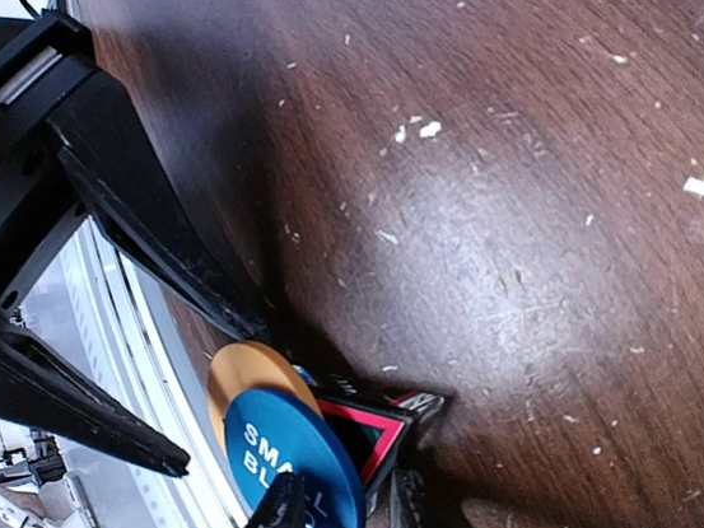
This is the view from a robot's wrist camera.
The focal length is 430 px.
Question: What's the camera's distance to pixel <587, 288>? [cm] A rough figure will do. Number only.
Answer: 6

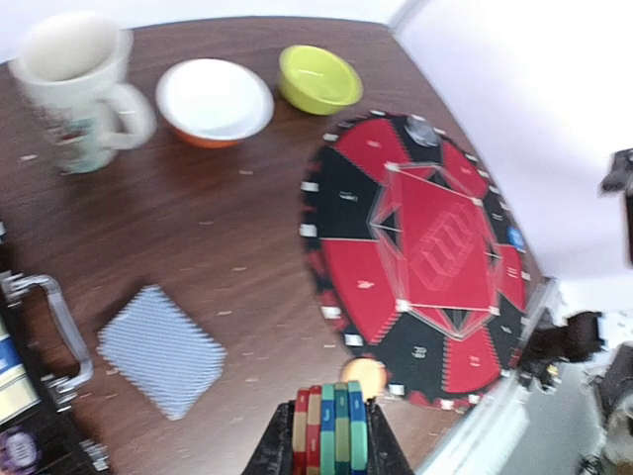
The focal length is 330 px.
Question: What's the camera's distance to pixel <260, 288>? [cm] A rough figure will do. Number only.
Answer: 33

